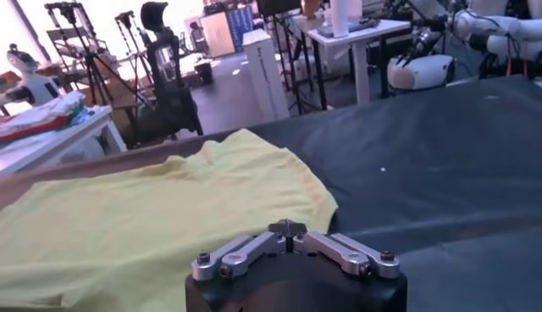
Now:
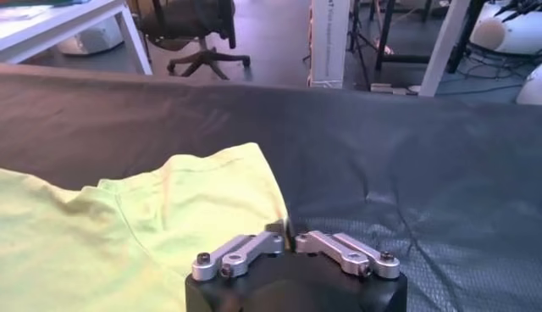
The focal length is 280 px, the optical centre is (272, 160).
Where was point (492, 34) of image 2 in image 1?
[404, 78]
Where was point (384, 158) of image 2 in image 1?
[301, 144]
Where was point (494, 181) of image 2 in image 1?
[362, 136]
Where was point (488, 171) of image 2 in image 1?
[359, 133]
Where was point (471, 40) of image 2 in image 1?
[392, 86]
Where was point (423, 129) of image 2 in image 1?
[323, 125]
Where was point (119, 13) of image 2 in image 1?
[106, 127]
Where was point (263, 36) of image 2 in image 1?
[226, 124]
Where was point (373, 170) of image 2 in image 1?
[296, 150]
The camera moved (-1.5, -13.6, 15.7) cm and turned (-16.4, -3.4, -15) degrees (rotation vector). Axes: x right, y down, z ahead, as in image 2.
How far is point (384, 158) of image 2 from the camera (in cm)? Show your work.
Match in image 1: (301, 144)
Lens distortion: small
Without the rotation = (301, 144) rotated by (16.4, 3.4, 15) degrees = (334, 71)
Disparity in y = 71 - 158 = -87 px
Pixels from centre = 71 - 160 = -89 px
Depth = (focal length * move down - pixels from centre * move ahead) / disparity = (280 * (-13.6) - (-89) * 15.7) / (-87) = (-3808 - (-1397.3)) / (-87) = -2410.7 / (-87) = 27.7 cm
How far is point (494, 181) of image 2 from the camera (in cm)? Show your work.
Match in image 1: (362, 136)
Lens distortion: small
Without the rotation = (362, 136) rotated by (16.4, 3.4, 15) degrees = (401, 80)
Disparity in y = 80 - 181 = -101 px
Pixels from centre = 80 - 160 = -80 px
Depth = (focal length * move down - pixels from centre * move ahead) / disparity = (280 * (-13.6) - (-80) * 15.7) / (-101) = (-3808 - (-1256)) / (-101) = -2552 / (-101) = 25.3 cm
